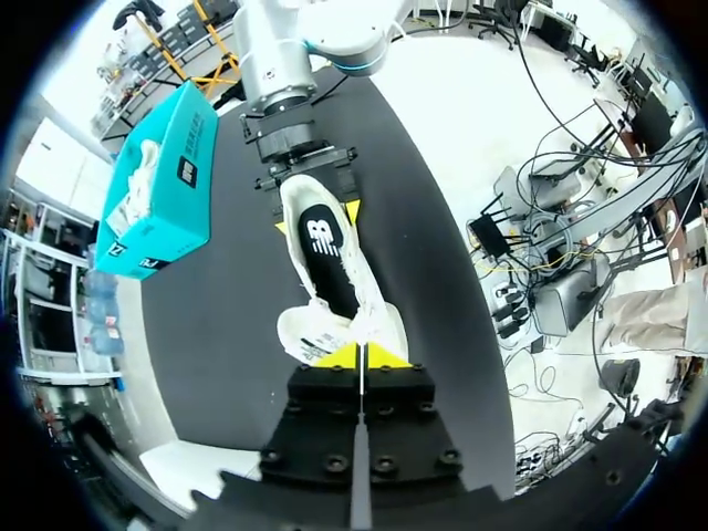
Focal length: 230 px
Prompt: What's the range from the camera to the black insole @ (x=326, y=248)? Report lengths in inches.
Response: Around 12.1 inches

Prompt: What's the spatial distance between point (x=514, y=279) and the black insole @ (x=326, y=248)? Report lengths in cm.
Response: Around 96.1 centimetres

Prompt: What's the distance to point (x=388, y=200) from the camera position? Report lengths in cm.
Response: Around 34.7 centimetres

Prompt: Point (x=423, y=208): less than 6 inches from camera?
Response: No

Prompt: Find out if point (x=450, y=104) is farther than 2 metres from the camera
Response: No

